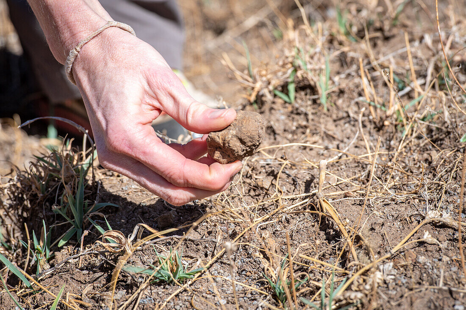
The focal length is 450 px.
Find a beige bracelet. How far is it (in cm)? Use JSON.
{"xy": [85, 41], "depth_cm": 38.0}
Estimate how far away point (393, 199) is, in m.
0.41
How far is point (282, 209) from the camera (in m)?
0.41
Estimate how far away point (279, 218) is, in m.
0.41
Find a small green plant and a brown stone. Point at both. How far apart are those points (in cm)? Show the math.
Small green plant: pixel (165, 269), depth ≈ 36.3 cm
Brown stone: pixel (237, 138), depth ≈ 35.6 cm
Difference in the image plane ≈ 11.9 cm
Depth difference = 36.3 - 35.6 = 0.7 cm
Total distance = √(difference in the image plane² + depth difference²) = √(11.9² + 0.7²) = 11.9 cm
